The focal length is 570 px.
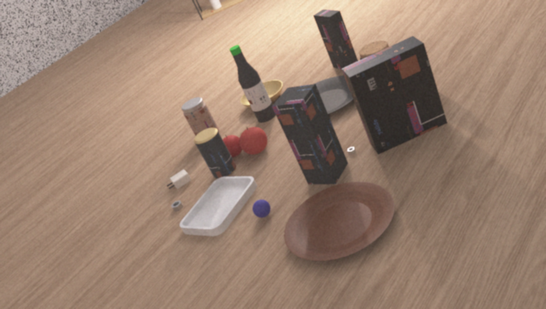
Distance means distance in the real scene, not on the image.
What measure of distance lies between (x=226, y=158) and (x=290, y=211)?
292 millimetres

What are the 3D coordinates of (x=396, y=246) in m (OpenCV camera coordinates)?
(0.219, 0.164, 1.002)

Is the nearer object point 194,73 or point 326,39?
point 326,39

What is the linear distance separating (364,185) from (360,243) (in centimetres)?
16.9

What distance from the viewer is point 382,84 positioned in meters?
1.190

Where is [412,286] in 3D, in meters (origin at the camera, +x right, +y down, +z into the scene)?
(0.225, 0.213, 0.913)

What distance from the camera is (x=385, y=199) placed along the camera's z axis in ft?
3.613

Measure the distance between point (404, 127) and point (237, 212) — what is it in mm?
418

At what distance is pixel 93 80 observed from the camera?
2828 mm

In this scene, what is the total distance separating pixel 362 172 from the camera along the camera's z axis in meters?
1.232

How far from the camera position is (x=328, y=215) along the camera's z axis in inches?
45.28

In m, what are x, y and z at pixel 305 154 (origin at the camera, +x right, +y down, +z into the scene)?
(0.070, -0.001, 1.221)

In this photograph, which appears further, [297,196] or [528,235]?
[297,196]

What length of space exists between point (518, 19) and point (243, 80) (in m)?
0.764

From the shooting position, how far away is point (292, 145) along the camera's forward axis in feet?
4.011

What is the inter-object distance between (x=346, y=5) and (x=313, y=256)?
1.411 metres

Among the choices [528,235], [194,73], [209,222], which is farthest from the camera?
[194,73]

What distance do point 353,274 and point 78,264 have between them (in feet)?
2.450

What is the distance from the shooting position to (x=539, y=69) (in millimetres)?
1289

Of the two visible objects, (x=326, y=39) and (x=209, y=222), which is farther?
(x=326, y=39)

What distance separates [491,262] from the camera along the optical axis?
35.00 inches

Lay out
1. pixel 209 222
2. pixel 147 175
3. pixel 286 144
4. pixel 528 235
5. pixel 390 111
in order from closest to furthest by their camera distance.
pixel 528 235
pixel 390 111
pixel 209 222
pixel 286 144
pixel 147 175

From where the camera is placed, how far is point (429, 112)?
48.74 inches
